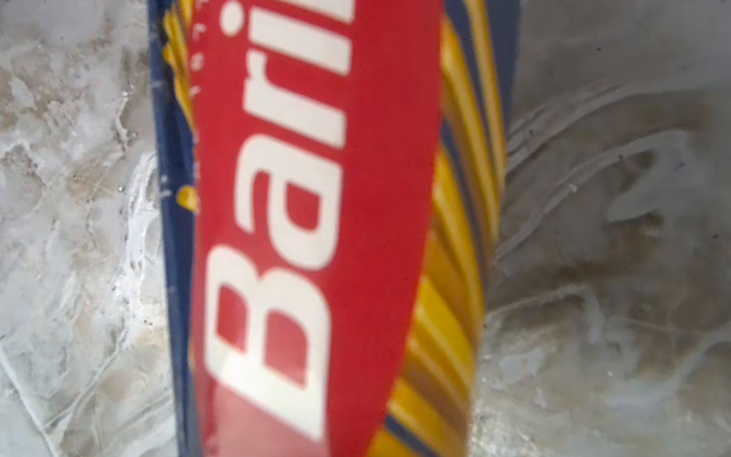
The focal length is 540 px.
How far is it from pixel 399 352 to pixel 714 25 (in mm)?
152

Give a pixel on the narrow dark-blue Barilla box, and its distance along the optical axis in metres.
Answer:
(322, 112), 0.054 metres

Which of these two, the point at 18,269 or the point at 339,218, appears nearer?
the point at 339,218

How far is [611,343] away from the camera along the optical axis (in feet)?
0.568

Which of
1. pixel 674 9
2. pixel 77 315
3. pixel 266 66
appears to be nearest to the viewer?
pixel 266 66

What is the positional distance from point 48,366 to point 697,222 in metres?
0.221

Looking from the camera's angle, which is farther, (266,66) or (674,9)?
(674,9)

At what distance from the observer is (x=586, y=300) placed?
17.2 cm

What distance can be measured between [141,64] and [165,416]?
0.118 metres

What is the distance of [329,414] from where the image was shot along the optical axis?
5.6 cm

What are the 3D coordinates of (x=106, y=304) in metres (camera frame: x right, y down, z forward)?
(-0.096, 0.026, 0.190)

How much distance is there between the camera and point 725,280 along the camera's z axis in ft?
0.549

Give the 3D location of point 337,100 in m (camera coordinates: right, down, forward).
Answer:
(-0.003, -0.012, 0.054)

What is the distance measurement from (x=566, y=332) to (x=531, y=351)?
0.011m

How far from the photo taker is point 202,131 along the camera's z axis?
5.9 cm

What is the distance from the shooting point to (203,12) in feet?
0.187

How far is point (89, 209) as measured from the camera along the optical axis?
7.30 inches

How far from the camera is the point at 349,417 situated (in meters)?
0.056
